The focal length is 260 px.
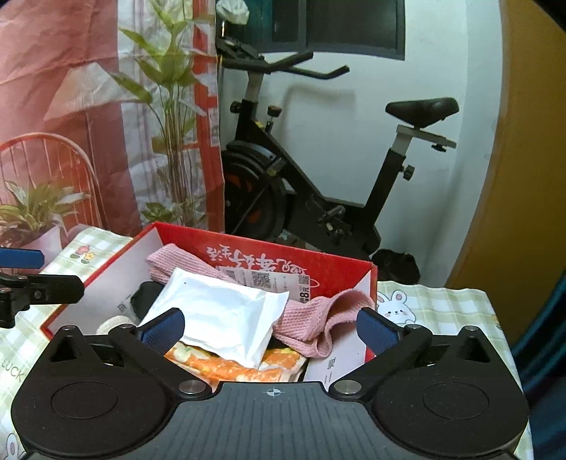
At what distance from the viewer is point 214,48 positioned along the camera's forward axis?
0.723 m

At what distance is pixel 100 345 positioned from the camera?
2.90 inches

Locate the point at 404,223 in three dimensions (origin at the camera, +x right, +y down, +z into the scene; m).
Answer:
(0.625, -0.114, 1.124)

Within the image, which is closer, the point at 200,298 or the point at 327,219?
the point at 200,298

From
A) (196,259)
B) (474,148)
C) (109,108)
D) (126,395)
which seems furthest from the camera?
(474,148)

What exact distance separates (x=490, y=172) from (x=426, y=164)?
609mm

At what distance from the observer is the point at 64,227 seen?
1.748 feet

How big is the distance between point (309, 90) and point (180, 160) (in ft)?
2.221

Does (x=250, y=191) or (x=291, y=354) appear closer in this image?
(x=291, y=354)

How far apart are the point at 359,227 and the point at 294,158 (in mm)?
515

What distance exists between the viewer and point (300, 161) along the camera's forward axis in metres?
1.235

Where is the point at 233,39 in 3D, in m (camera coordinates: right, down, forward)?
(-0.162, -0.892, 0.863)

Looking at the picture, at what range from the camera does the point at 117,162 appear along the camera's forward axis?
2.038ft

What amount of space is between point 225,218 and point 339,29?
3.609 ft

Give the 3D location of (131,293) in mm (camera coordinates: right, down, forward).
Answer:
(-185, 60, 311)

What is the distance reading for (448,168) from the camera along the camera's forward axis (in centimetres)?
89.7

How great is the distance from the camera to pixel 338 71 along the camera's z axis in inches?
33.83

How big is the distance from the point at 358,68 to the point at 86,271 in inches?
46.89

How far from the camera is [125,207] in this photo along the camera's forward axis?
0.698 metres

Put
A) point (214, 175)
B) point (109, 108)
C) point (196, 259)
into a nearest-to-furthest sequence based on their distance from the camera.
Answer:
point (196, 259) < point (109, 108) < point (214, 175)

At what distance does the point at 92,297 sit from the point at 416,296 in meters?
0.500

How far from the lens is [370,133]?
3.314ft

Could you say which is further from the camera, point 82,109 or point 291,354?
point 82,109
